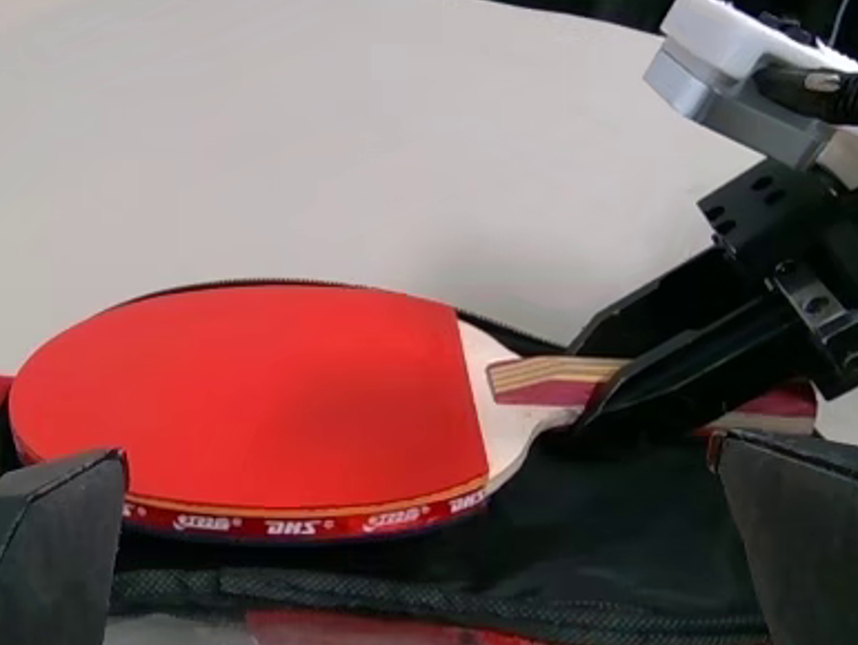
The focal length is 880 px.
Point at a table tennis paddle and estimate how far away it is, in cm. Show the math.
Location: (274, 441)
Edge pixels: (10, 414), (576, 414)
Span in pixels = 576 - 10 = 566 px
Real span ~ 15.5 cm
Distance = focal length * real span / span in pixels = 880 * 15.5 / 566 = 24.1 cm
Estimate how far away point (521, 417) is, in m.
0.245
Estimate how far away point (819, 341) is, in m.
0.218
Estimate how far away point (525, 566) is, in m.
0.228
